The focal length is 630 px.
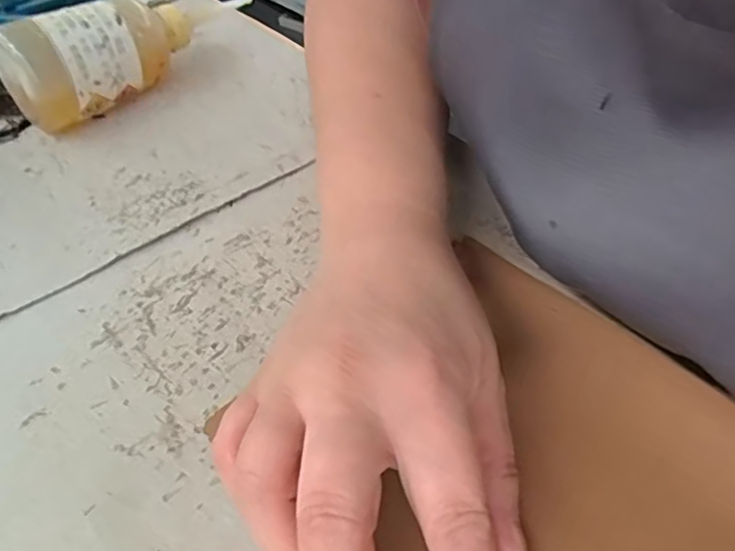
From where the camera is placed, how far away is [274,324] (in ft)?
0.90

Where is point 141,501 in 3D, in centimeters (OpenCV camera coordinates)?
(-7.9, 7.9, 22.2)

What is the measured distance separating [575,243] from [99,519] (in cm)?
18.9

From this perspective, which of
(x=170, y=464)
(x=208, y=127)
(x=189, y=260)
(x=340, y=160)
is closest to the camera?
(x=170, y=464)

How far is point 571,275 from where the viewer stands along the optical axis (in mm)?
219

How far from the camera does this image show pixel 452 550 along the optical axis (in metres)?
0.17

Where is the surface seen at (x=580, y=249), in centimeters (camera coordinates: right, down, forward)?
(7.2, -0.9, 21.1)

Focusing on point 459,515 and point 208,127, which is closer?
point 459,515

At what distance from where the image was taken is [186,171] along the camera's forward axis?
1.192 ft

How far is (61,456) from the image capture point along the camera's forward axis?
237mm

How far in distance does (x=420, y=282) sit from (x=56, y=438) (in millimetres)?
153

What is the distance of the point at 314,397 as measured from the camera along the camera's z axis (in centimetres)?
18.6

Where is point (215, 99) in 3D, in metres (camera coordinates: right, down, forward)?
(-0.101, -0.117, 0.418)

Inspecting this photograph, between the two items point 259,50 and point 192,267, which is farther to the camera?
point 259,50

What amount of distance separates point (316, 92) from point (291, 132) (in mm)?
65

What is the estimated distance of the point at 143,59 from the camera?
1.352 feet

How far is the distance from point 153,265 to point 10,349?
0.07m

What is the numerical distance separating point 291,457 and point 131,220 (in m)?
0.20

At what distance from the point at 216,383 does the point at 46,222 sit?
157 mm

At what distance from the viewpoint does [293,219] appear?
12.71 inches

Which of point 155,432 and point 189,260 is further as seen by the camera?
point 189,260

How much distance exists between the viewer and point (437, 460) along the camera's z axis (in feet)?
0.58

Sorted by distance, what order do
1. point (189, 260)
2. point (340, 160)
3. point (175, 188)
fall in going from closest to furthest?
point (340, 160), point (189, 260), point (175, 188)
